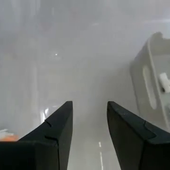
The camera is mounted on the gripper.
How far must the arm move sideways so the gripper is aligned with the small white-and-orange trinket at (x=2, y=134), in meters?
Just about 0.124 m left.
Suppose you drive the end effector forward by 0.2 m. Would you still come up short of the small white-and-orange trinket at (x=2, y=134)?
No
